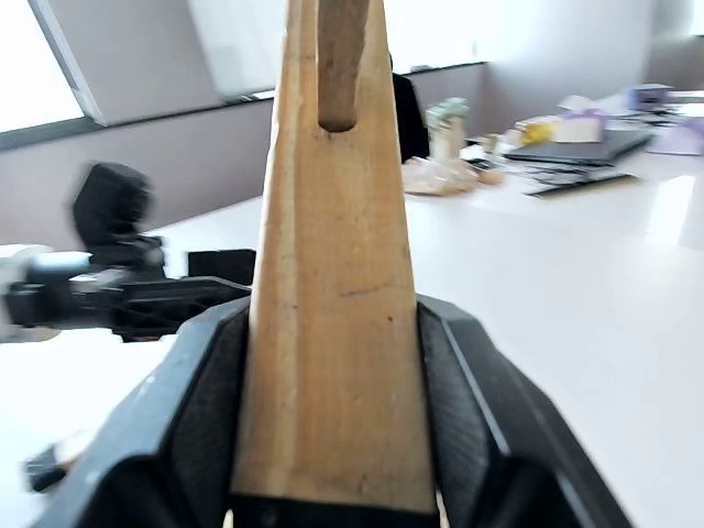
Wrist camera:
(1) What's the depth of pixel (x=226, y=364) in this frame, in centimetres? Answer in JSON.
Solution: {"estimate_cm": 7.1}
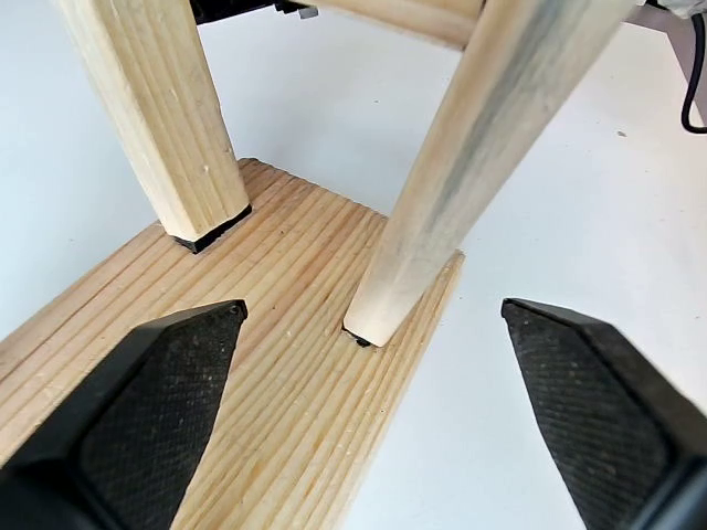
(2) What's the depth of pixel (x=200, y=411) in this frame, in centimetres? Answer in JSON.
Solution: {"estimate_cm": 7.8}
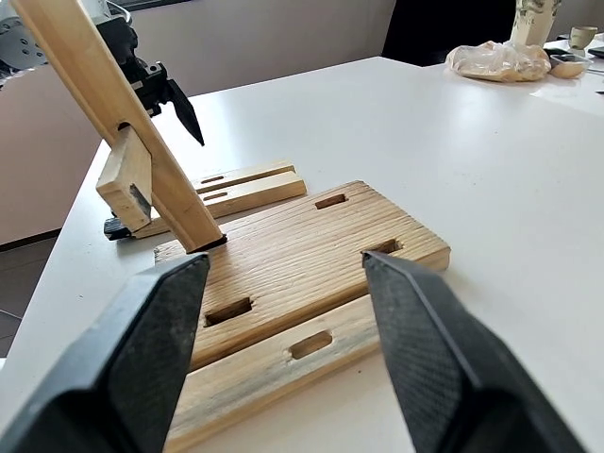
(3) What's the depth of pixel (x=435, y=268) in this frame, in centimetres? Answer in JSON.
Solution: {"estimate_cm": 23.2}
